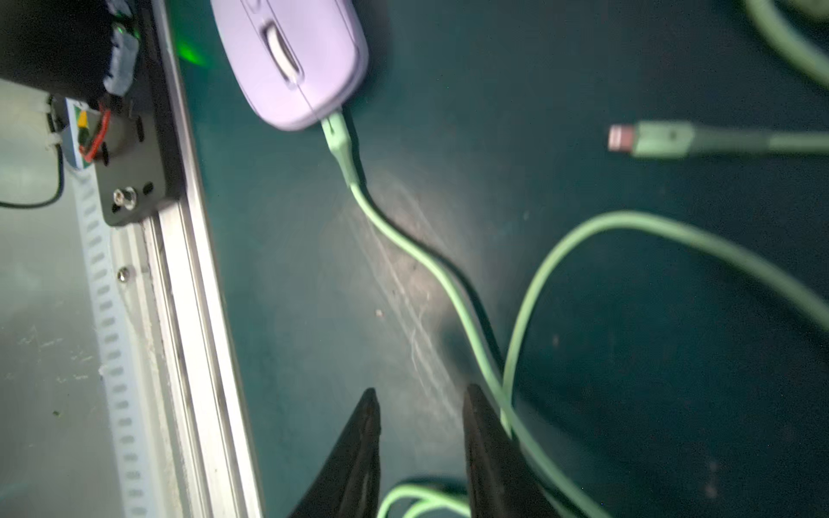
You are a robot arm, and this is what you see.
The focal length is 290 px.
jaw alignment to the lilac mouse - left: 51 millimetres, then up: 103 millimetres
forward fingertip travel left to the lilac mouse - 79 millimetres
